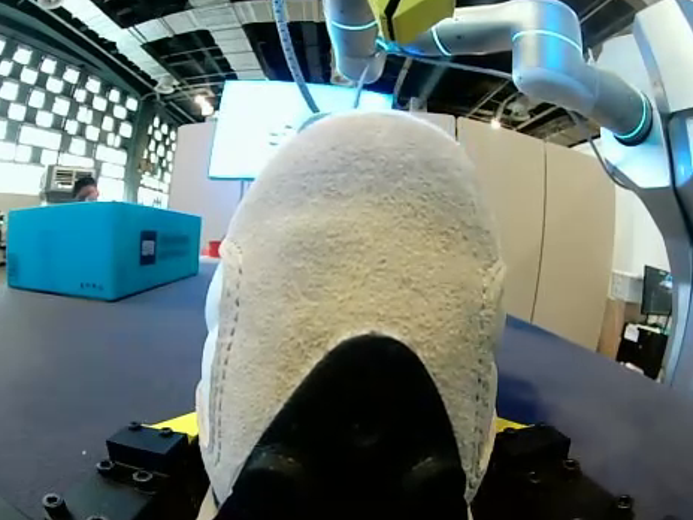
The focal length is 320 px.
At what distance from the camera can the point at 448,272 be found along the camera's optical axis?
0.206ft

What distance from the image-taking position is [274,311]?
0.061m

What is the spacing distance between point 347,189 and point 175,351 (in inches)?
9.14

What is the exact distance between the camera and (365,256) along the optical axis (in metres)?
0.062

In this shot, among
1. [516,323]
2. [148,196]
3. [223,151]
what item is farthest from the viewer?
[148,196]

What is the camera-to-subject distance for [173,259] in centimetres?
55.6

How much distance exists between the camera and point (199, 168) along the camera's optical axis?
2102 mm

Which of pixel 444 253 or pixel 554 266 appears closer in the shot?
pixel 444 253

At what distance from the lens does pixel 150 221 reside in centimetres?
44.7

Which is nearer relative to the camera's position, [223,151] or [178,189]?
[223,151]

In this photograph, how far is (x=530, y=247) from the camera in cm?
216.7

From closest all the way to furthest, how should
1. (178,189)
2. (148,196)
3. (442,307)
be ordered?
(442,307), (178,189), (148,196)

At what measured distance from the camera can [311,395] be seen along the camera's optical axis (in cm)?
5.1

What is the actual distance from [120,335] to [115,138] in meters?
6.526

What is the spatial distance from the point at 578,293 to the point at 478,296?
9.468ft

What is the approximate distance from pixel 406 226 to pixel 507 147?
2.559 meters

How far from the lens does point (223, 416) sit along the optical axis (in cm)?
5.6

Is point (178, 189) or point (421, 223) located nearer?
point (421, 223)

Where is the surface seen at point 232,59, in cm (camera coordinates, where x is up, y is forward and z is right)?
(333.2, 416.2, -181.6)

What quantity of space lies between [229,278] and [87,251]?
438mm

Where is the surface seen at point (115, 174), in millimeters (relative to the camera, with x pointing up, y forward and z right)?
(1754, 4679, -4340)

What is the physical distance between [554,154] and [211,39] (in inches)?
195.85

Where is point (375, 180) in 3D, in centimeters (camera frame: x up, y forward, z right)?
(1.7, 6.4, 0.6)
